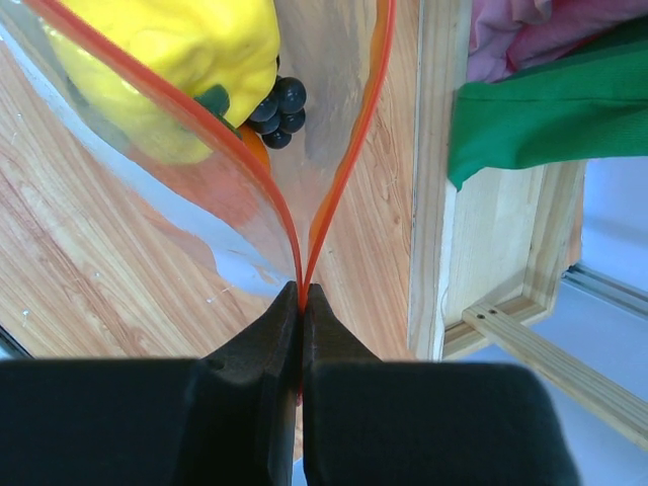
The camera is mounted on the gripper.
### Between the spot at x=209, y=351 and the spot at x=571, y=307, what's the distance?
A) 0.145 meters
B) 0.301 meters
C) 0.623 meters
D) 1.291 meters
C

### Between the spot at x=401, y=197 and the spot at x=414, y=211, what's the distance?
A) 0.044 meters
B) 0.025 meters
B

### Between the spot at x=25, y=280 and the spot at x=490, y=206, what's the distance?
A) 0.503 meters
B) 2.276 meters
C) 4.841 meters
D) 1.070 meters
A

### depth from camera for the spot at x=571, y=307
A) 0.686 meters
B) 1.033 meters
A

### What's the camera depth reading for the spot at x=490, y=206?
A) 0.512 meters
B) 0.943 meters
A

### The spot at x=25, y=280 or the spot at x=401, y=197: which one is nearer the camera?
A) the spot at x=25, y=280
B) the spot at x=401, y=197
A

### What's the range from the camera to the spot at x=209, y=351?
A) 1.507 meters
B) 0.403 meters
C) 0.780 meters
B

### how far away is the spot at x=393, y=114 from the camera in this shot
A) 0.200 meters
B) 0.401 meters
C) 0.100 meters
B

